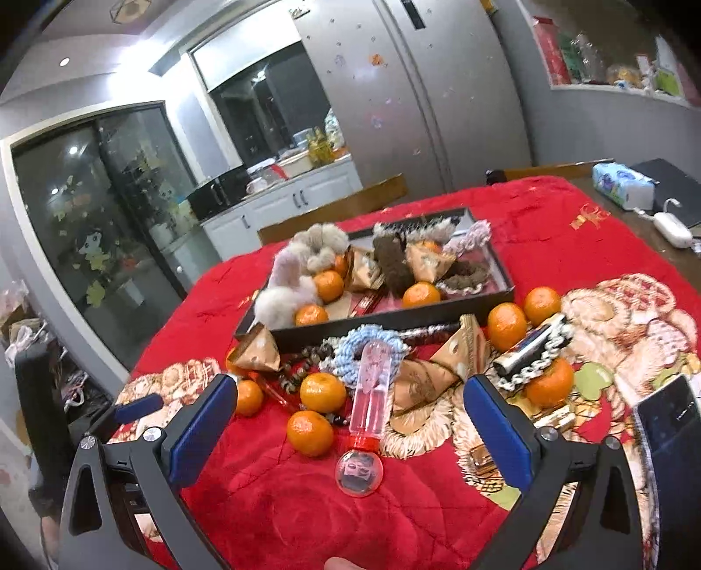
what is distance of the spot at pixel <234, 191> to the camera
About 178.5 cm.

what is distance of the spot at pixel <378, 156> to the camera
About 114.1 cm.

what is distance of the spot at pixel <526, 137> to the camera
About 92.8 cm.

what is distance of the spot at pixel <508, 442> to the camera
About 6.7 cm.

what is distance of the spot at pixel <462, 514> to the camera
About 11.8 cm.

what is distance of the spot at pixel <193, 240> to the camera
About 199.1 cm.

